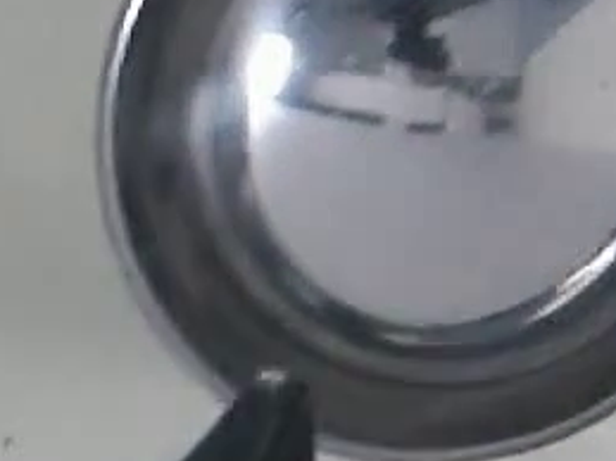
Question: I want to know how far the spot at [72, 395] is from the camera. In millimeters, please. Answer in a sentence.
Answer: Looking through the camera, the spot at [72, 395] is about 307 millimeters away.

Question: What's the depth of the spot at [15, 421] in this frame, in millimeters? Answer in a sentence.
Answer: The distance from the camera to the spot at [15, 421] is 311 millimeters.

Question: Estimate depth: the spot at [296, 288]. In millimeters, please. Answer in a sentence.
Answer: The camera is separated from the spot at [296, 288] by 245 millimeters.

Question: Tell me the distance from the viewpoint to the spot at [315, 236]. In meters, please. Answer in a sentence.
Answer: Measured from the camera, the spot at [315, 236] is 0.252 meters away.

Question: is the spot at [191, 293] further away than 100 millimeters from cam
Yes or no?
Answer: yes

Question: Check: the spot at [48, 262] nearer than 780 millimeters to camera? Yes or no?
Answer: yes

